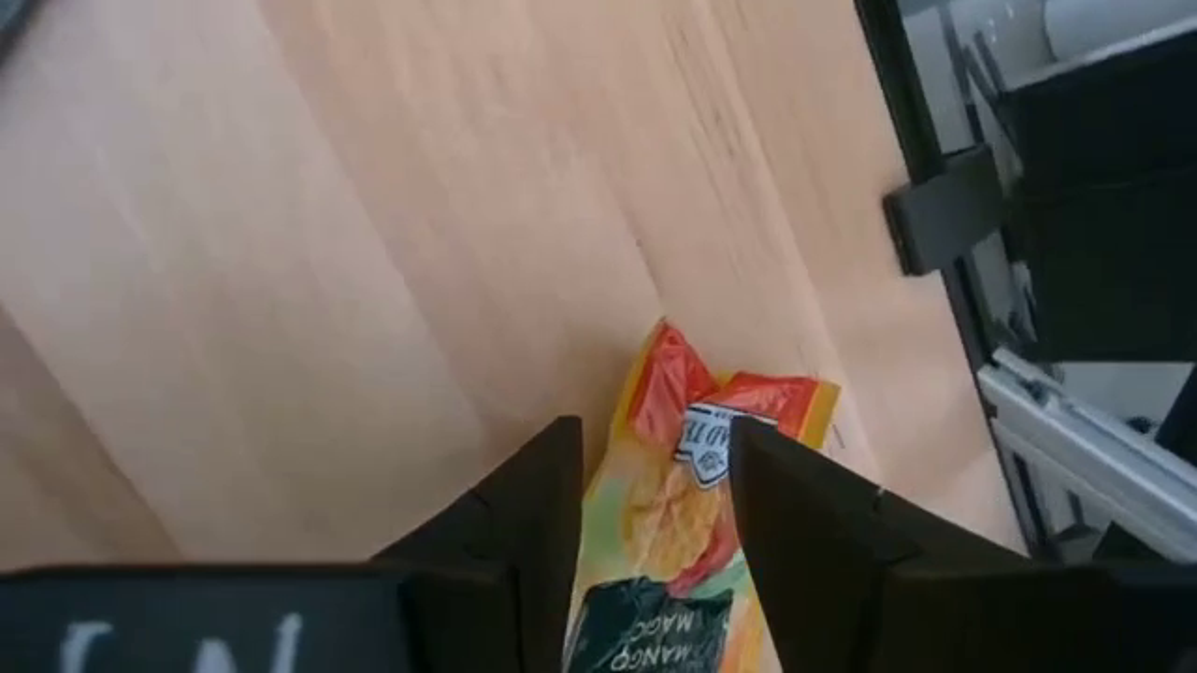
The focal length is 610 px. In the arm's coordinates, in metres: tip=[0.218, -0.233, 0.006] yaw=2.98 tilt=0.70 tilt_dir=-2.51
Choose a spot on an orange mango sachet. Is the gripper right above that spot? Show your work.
Orange mango sachet: at (692, 505)
Spot straight below the gripper: (659, 447)
Error right in the picture ≈ 0.010 m
Error up in the picture ≈ -0.012 m
Picture right, in the arm's axes = (cos(yaw), sin(yaw)) = (cos(2.98), sin(2.98)) = (-0.987, 0.161)
Picture up, in the arm's axes = (-sin(yaw), cos(yaw)) = (-0.161, -0.987)
Move = error right × picture right + error up × picture up = 0.010 × (-0.987, 0.161) + (-0.012) × (-0.161, -0.987) = (-0.008, 0.013) m
Goal = tip + move = (0.218, -0.233) + (-0.008, 0.013) = (0.210, -0.220) m
Distance to move = √((-0.008)² + 0.013²) = 0.015 m
Lined up (within 0.02 m)? 0.015 < 0.02, so yes
